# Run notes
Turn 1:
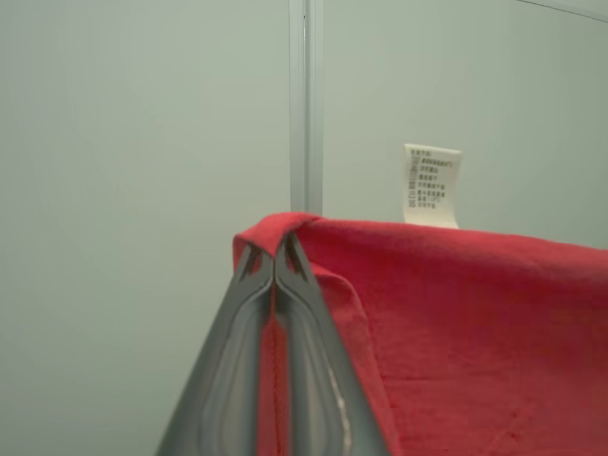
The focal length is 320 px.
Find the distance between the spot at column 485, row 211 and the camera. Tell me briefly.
Looks like 78 centimetres.
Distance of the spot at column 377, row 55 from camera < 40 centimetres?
no
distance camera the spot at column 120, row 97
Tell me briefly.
47 centimetres, roughly.
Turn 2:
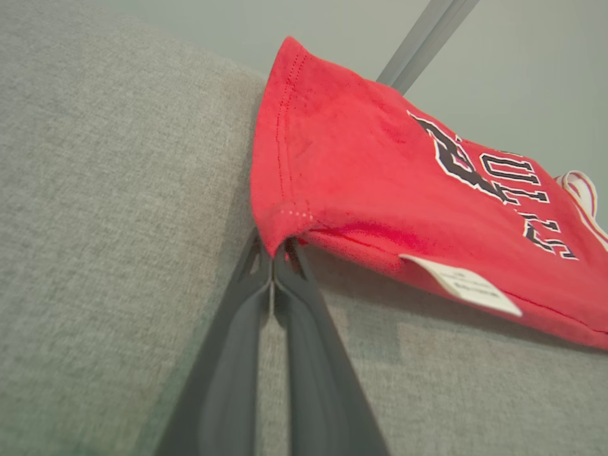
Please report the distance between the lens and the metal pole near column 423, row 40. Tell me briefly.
Roughly 52 centimetres.
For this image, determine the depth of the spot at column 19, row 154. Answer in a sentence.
It's 11 centimetres away.
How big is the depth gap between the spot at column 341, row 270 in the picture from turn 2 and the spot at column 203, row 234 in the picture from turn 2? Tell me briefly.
Around 2 centimetres, I think.
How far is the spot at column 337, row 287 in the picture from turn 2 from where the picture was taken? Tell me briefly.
Approximately 14 centimetres.
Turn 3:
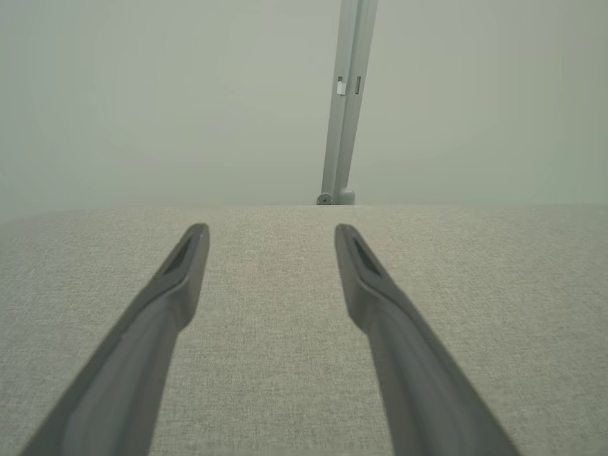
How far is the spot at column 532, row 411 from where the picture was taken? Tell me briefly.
Depth: 22 centimetres.
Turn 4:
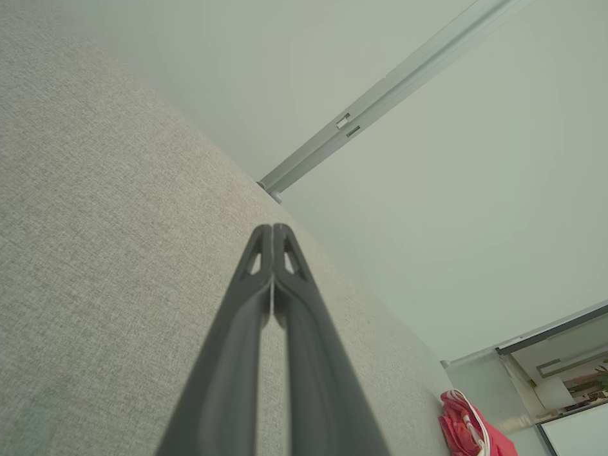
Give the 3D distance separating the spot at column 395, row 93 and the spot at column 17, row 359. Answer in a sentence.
That's roughly 73 centimetres.
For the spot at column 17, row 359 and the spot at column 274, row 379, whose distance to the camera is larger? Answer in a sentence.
The spot at column 274, row 379 sits farther back.
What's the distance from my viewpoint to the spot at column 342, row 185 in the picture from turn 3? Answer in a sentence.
That's 79 centimetres.
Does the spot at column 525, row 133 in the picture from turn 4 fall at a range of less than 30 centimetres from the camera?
no
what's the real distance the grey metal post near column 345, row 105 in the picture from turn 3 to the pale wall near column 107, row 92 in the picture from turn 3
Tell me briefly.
About 49 centimetres apart.
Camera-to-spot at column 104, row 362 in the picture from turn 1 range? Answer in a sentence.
I'd estimate 52 centimetres.
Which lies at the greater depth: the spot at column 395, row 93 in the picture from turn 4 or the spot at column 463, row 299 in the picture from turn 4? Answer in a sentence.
The spot at column 463, row 299 in the picture from turn 4 is deeper.
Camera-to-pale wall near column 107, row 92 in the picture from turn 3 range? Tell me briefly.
Depth: 57 centimetres.
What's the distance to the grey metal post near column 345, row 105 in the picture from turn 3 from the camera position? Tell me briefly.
Looks like 68 centimetres.
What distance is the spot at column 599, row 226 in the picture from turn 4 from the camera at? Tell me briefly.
Around 91 centimetres.
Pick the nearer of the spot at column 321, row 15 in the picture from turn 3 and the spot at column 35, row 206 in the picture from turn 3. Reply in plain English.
The spot at column 321, row 15 in the picture from turn 3, it seems.
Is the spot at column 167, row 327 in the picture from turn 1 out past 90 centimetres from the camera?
no
